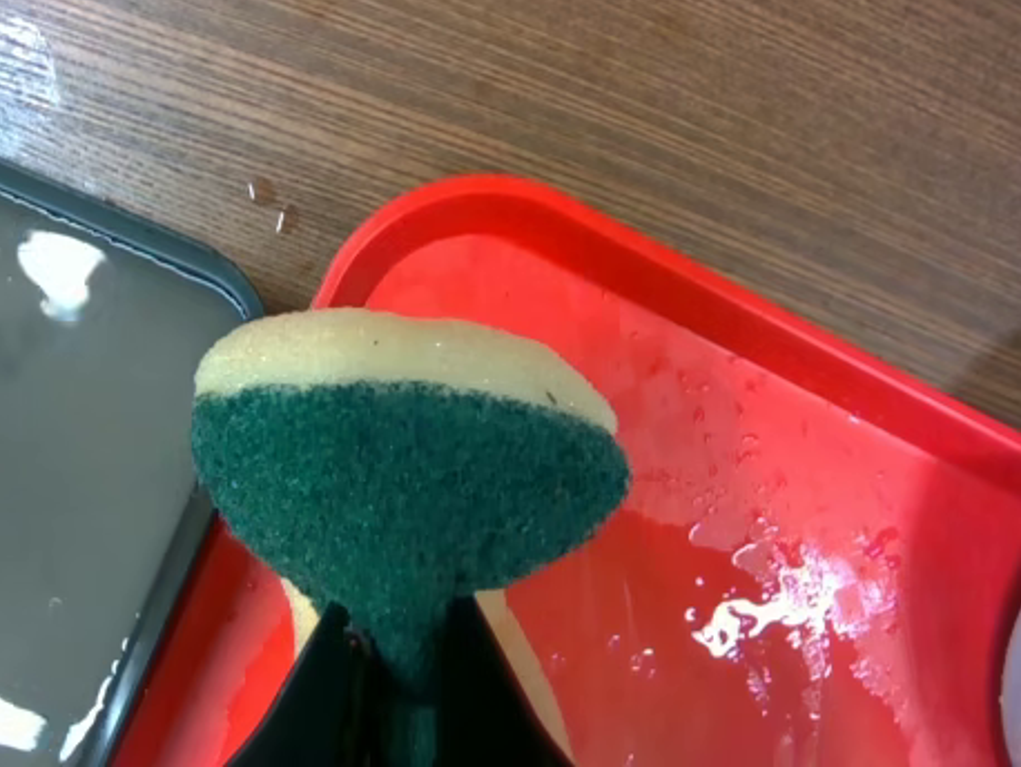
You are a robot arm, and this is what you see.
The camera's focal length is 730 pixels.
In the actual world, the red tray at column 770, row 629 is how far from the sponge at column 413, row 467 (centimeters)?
20.1 cm

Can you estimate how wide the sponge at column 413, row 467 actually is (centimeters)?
4.5 cm

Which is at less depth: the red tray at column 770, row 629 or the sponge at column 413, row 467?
The sponge

